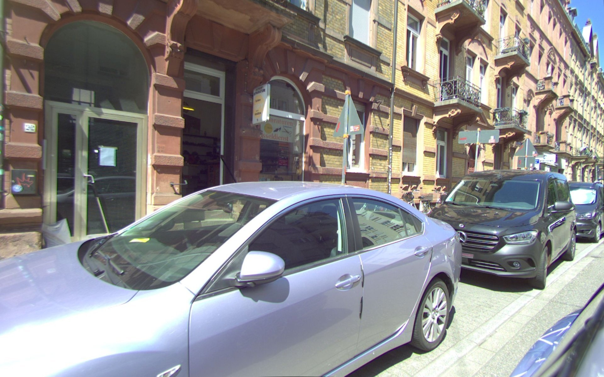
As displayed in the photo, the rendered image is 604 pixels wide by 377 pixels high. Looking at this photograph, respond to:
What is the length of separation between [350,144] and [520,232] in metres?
6.32

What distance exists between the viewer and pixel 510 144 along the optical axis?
705 inches

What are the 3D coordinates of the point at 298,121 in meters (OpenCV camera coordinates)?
(0.01, -1.55, 7.87)

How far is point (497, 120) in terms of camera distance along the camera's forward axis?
16.0 m

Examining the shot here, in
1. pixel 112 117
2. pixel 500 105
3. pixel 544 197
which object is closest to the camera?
pixel 544 197

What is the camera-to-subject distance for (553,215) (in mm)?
5004

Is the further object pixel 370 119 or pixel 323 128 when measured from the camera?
pixel 370 119

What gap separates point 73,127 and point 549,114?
1213 inches

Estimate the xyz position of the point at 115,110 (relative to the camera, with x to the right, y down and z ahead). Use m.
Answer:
(-3.14, -1.24, 5.39)

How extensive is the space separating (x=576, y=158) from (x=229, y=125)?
3671cm

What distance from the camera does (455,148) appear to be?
13.6 meters

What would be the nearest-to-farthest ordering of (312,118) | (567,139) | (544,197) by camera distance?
(544,197), (312,118), (567,139)

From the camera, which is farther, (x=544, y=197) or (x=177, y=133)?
(x=177, y=133)

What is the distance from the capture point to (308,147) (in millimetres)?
7932

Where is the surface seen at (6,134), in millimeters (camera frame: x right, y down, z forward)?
(-4066, -671, 4355)

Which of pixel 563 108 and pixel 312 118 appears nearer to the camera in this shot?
pixel 312 118

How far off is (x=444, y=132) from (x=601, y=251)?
7.04 meters

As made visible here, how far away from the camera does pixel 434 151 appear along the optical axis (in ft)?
42.4

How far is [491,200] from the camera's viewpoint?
20.0 ft

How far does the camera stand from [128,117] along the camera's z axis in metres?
5.48

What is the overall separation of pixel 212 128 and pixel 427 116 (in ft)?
28.1

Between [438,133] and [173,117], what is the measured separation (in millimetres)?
11016

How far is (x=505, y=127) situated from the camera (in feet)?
51.8
